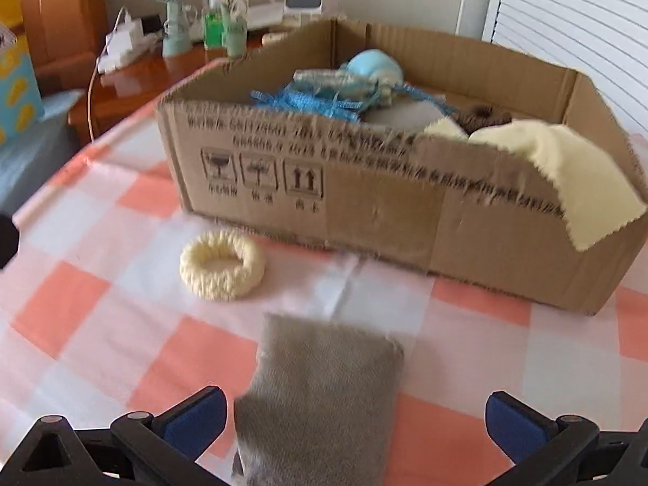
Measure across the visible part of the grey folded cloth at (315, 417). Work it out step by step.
Real size ~ 6.0 cm
Opposite edges: (234, 405), (392, 430)
Size in pixels = sqrt((392 - 234)**2 + (430 - 405)**2) = 160 px
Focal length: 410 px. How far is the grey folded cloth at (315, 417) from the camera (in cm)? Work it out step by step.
Depth = focal length * real size / size in pixels = 410 * 6.0 / 160 = 15.4 cm
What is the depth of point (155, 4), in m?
0.641
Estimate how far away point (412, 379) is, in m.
0.172
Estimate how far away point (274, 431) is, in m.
0.139
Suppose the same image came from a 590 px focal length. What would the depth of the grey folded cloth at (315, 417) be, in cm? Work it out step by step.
Depth = focal length * real size / size in pixels = 590 * 6.0 / 160 = 22.1 cm
